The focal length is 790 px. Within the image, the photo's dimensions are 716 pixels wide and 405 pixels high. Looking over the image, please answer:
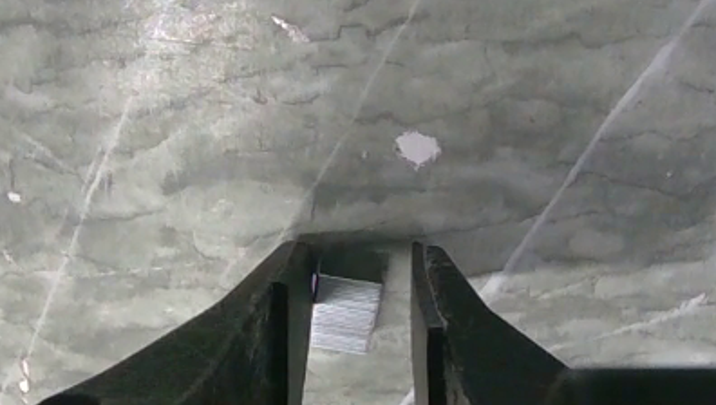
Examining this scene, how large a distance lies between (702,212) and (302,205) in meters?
0.073

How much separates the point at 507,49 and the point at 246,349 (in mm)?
63

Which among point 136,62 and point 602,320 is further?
point 602,320

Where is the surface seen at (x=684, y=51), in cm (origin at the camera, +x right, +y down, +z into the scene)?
(5.3, -2.4, 12.3)

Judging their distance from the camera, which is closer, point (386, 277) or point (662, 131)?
point (662, 131)

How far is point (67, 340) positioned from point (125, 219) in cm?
3.8

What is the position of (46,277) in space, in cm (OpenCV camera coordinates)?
(-6.3, 1.5, 16.1)

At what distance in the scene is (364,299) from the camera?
157 millimetres

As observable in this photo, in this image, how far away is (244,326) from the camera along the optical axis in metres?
0.103

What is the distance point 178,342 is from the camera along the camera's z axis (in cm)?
9.9

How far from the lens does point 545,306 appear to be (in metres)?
0.157

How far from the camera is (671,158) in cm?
13.5

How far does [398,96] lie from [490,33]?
1.9 cm

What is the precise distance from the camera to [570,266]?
151mm

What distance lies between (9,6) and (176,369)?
7.2 centimetres

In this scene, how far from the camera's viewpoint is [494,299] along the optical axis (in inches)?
6.18

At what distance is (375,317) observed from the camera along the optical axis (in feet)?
0.525

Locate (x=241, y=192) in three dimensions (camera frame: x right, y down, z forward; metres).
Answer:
(-0.021, -0.002, 0.145)

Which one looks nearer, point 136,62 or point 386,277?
point 136,62

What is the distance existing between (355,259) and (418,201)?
0.061 ft

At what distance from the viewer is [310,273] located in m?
0.152
